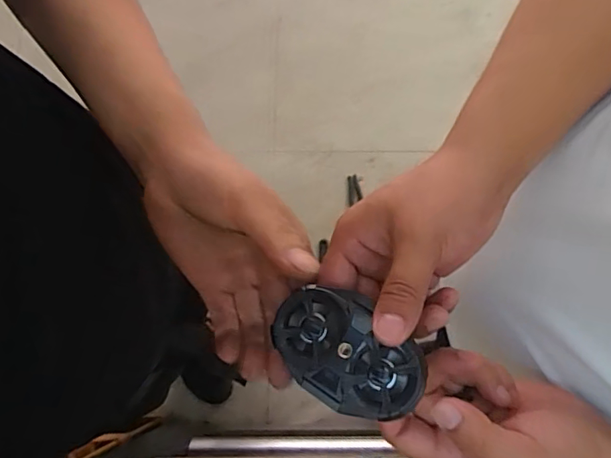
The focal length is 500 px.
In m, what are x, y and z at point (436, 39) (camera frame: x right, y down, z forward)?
(0.425, -0.616, 1.595)

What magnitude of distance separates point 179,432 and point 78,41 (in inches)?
41.07

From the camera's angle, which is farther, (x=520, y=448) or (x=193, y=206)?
(x=193, y=206)

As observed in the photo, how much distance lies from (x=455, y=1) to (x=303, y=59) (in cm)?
54.0

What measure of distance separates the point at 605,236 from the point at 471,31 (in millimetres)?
1490

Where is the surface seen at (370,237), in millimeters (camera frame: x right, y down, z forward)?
(37, 5, 285)

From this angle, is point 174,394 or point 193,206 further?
point 174,394

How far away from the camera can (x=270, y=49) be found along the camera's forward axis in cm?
161.5

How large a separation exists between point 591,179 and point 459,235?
0.103 m

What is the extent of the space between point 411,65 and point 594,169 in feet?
4.528

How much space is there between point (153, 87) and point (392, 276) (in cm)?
19.1

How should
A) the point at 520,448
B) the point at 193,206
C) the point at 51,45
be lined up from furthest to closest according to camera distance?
the point at 51,45
the point at 193,206
the point at 520,448

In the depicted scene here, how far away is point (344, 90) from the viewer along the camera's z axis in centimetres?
155.9

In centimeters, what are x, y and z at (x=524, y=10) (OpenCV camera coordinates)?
(13.7, -13.7, 30.4)

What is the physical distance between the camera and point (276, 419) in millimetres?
1349

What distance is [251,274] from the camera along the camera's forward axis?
326 mm

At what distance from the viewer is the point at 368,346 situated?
0.869 ft

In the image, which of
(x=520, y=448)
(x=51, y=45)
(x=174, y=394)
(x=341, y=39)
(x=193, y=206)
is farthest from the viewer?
(x=341, y=39)

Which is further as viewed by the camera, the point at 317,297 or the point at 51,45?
the point at 51,45

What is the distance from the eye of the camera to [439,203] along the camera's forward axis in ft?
0.878

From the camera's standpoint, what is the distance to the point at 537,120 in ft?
0.934

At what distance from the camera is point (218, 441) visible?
1047 mm

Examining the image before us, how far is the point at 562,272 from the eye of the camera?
1.007ft
